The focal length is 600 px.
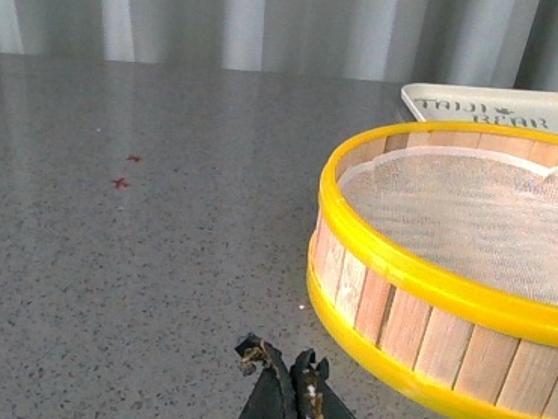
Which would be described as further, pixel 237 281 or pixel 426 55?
pixel 426 55

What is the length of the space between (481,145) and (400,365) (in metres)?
0.204

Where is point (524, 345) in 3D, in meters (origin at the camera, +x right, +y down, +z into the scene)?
(0.094, 0.053, 0.237)

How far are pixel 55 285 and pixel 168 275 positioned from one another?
0.207ft

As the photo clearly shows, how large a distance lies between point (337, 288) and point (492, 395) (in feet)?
0.278

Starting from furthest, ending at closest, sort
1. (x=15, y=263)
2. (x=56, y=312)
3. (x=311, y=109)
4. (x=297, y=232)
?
(x=311, y=109) → (x=297, y=232) → (x=15, y=263) → (x=56, y=312)

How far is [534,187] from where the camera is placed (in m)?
0.415

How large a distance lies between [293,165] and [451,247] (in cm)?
19.1

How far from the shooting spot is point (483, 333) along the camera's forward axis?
0.242 meters

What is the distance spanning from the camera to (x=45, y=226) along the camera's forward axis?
37.3 cm

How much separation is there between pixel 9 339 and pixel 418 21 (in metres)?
0.607

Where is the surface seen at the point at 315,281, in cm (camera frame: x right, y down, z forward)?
(1.9, 3.8, 32.2)

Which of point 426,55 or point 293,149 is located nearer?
point 293,149

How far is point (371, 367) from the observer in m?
0.280

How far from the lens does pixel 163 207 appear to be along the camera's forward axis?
415 mm

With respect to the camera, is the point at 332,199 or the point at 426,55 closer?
the point at 332,199

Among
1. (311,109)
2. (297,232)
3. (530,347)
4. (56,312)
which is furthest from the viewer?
(311,109)

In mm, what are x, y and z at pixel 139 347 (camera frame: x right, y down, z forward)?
(-67, 66, 281)

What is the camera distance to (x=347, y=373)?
282mm

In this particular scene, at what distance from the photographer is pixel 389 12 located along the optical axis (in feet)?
2.340

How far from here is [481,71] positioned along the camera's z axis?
748 millimetres

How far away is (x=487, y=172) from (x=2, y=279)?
0.315 meters

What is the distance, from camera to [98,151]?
49.4cm
